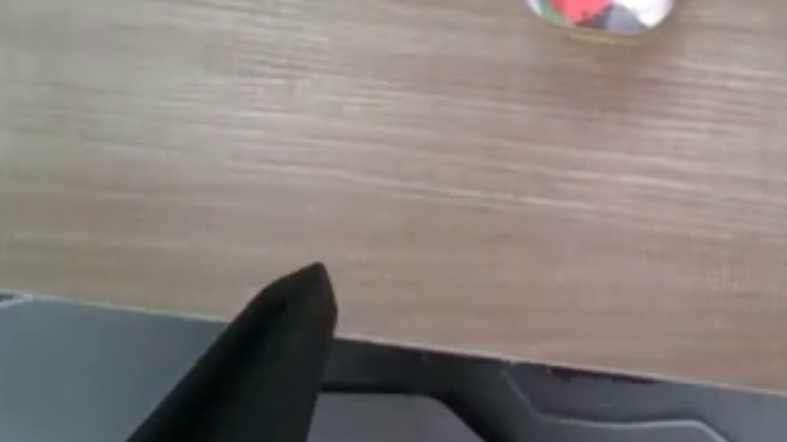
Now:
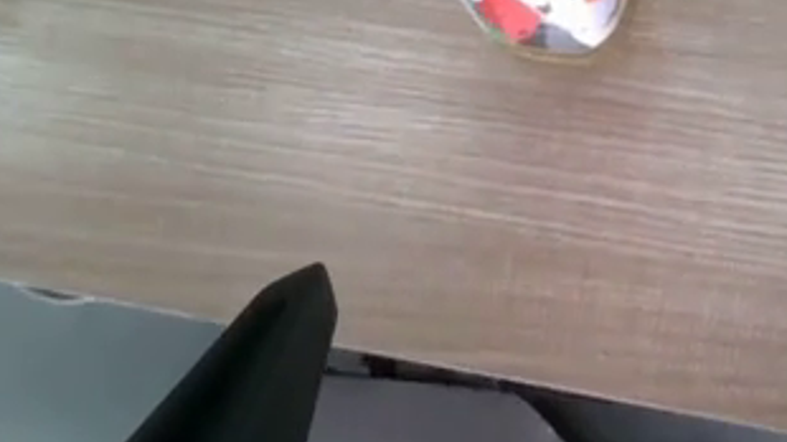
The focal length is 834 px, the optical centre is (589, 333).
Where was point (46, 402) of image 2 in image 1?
out of view
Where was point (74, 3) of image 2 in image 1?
out of view
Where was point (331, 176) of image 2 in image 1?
[373, 167]
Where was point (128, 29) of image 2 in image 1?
[130, 15]
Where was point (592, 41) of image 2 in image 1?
[651, 22]
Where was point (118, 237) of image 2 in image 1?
[138, 240]
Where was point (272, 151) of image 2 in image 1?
[306, 142]
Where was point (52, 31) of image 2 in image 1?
[41, 19]
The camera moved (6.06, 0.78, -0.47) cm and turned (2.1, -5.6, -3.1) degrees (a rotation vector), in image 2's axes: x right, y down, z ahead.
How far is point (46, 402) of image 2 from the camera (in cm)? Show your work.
Match in image 1: out of view, so can't triangulate
Depth by eye ≈ 118.7 cm
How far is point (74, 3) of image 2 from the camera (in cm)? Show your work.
Match in image 1: out of view, so can't triangulate
Depth by eye ≈ 39.8 cm
